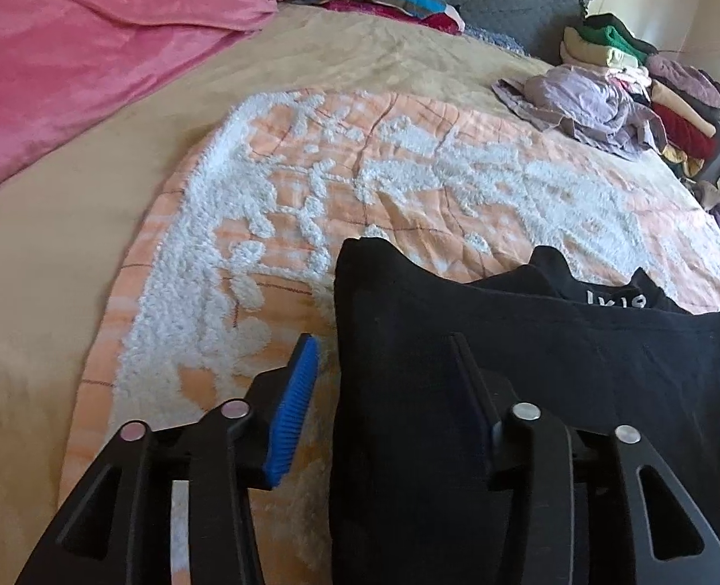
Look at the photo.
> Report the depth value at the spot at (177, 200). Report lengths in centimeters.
22.1
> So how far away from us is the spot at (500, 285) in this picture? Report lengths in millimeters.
206
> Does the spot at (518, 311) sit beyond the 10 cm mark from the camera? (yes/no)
Yes
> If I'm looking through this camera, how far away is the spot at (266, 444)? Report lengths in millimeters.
69
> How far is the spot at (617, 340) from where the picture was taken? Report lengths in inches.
7.5
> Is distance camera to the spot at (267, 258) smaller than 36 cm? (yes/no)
Yes
